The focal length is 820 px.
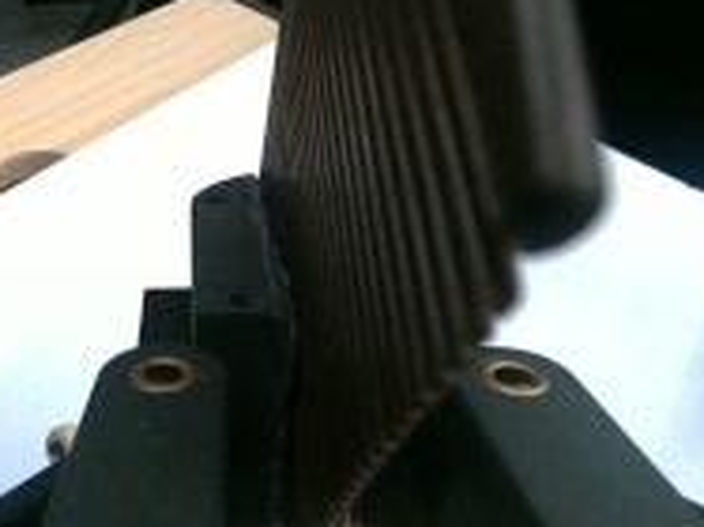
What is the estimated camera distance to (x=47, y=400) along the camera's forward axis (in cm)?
28.3

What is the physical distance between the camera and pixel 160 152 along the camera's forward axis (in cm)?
40.4

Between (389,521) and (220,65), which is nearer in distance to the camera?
(389,521)

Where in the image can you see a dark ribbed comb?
(393, 159)

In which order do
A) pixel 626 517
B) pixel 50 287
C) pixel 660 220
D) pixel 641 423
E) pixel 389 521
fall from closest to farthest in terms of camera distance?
pixel 626 517 → pixel 389 521 → pixel 50 287 → pixel 641 423 → pixel 660 220

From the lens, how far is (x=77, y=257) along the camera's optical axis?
1.103ft

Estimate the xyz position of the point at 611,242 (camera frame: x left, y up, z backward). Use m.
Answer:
(-0.129, 0.012, -0.443)

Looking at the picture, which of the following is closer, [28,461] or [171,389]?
[171,389]

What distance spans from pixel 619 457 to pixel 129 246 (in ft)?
1.005

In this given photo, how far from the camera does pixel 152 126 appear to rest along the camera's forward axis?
1.373ft

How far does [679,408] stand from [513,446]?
0.327 m

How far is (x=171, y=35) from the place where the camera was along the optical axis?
1.711 feet

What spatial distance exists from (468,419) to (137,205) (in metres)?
0.320

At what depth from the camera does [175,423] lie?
66 mm

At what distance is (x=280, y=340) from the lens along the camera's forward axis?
85mm

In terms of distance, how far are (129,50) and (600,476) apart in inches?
19.04

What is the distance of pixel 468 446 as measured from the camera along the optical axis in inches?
2.83

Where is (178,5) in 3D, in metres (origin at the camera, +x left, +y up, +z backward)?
(0.122, 0.182, -0.556)
